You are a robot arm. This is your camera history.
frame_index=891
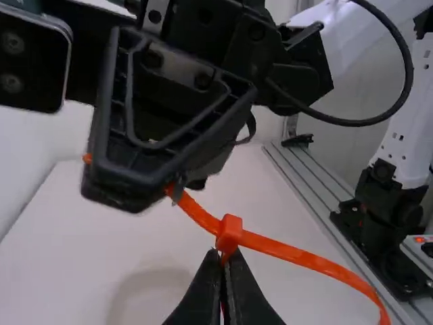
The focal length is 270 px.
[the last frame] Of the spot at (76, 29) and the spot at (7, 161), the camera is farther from the spot at (7, 161).
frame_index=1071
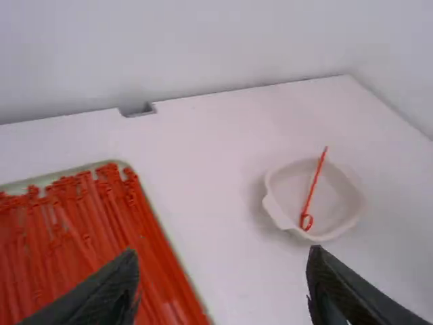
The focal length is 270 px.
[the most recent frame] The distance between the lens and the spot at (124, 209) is 355 millimeters.
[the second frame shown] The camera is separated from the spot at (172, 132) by 491 millimeters.
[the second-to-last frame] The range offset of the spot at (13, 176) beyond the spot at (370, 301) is 211 millimeters.
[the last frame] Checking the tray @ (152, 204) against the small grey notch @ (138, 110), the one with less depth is the tray.
